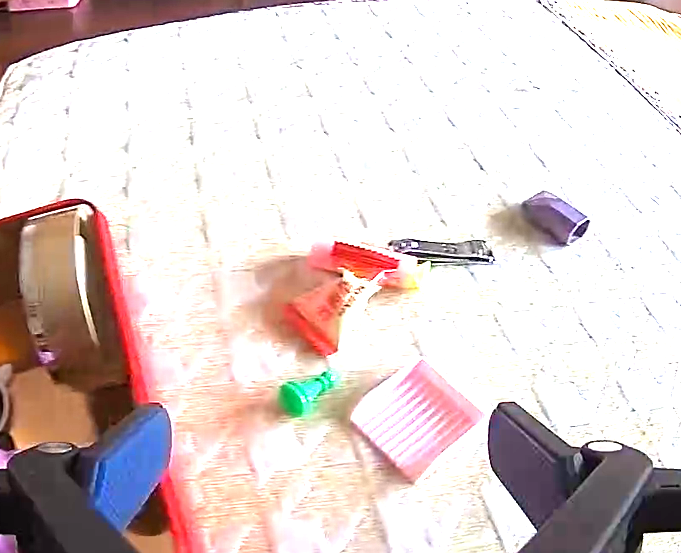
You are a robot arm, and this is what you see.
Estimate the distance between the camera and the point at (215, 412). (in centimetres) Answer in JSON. {"value_cm": 26.5}
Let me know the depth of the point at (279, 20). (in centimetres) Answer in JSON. {"value_cm": 50.8}
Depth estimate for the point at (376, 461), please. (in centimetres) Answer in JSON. {"value_cm": 25.2}
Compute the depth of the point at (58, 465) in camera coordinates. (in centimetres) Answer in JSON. {"value_cm": 9.4}
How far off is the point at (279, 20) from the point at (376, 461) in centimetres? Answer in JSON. {"value_cm": 39.6}
